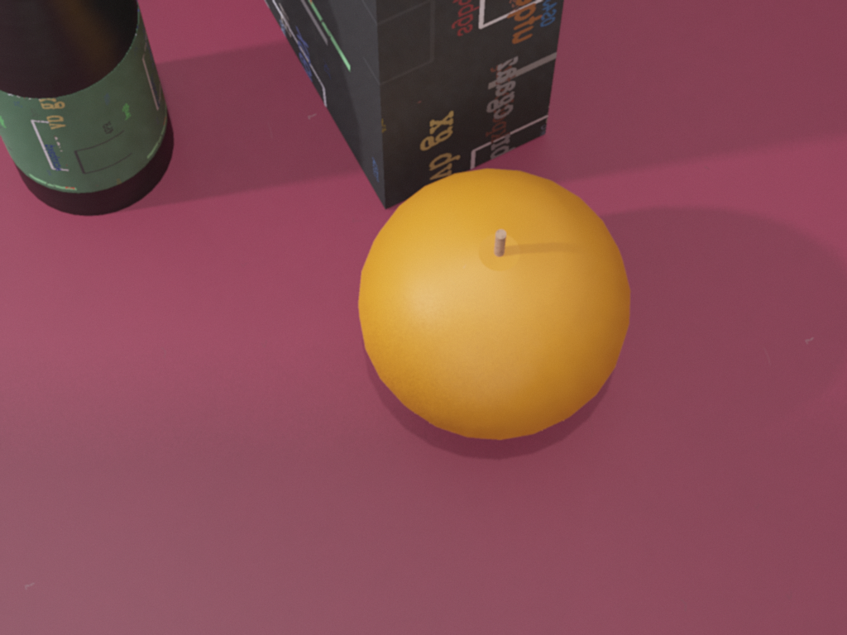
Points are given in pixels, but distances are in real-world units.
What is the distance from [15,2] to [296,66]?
0.120 metres

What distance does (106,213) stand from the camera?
48.4 centimetres

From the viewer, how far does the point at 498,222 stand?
0.414 m

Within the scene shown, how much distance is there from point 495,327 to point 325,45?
0.332 feet

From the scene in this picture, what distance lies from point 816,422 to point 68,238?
0.213m

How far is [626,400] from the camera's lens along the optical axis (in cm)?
46.3

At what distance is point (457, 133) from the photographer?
0.465 meters

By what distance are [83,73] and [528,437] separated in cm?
15.0

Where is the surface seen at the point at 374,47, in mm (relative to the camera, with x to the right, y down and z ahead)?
(-12, -64, 407)

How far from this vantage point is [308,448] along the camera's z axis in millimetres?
458

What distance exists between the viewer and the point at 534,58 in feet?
1.471

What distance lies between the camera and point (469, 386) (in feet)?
1.353

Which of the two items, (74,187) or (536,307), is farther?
(74,187)

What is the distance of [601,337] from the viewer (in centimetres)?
41.8

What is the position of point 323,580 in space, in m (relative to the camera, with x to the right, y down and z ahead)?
(-0.026, 0.068, 0.445)

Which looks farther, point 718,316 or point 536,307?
point 718,316

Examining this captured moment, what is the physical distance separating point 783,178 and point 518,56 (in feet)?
0.312

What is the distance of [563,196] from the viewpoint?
426 millimetres

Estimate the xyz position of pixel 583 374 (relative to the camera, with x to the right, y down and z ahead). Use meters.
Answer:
(0.039, 0.014, 0.418)

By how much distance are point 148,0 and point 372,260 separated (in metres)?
0.135

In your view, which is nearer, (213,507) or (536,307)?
(536,307)
